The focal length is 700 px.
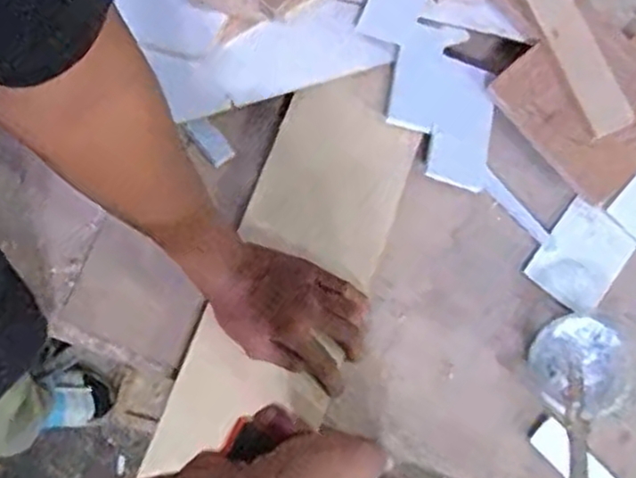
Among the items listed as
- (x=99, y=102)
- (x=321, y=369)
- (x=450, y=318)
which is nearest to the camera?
(x=99, y=102)

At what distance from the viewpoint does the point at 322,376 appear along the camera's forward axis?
58.3 centimetres

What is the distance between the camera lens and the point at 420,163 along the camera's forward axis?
66.5 cm

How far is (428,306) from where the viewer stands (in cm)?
64.8

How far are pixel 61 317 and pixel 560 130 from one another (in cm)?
49.1

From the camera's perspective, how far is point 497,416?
0.63 meters

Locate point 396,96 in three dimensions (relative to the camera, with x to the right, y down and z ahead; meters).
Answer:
(0.074, -0.136, 0.667)

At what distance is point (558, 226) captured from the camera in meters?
0.66

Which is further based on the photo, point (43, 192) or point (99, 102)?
point (43, 192)

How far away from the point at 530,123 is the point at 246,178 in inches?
10.73

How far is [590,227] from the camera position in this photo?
0.66 metres

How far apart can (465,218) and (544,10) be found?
21.2cm

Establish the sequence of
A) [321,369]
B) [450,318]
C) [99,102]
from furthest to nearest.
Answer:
[450,318]
[321,369]
[99,102]

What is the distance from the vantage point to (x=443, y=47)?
0.68m

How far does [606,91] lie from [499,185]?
0.423 ft

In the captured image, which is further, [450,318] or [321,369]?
[450,318]

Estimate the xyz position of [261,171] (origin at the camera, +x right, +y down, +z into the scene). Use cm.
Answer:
(-5.6, -6.6, 66.6)

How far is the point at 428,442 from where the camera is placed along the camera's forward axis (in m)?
0.63

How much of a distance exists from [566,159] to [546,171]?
21mm

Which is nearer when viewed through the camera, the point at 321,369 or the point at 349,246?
the point at 321,369

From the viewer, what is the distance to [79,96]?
0.33 meters

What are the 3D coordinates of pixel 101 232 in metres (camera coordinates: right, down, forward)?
(-0.203, -0.007, 0.636)

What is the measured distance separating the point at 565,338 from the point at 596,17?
0.31m
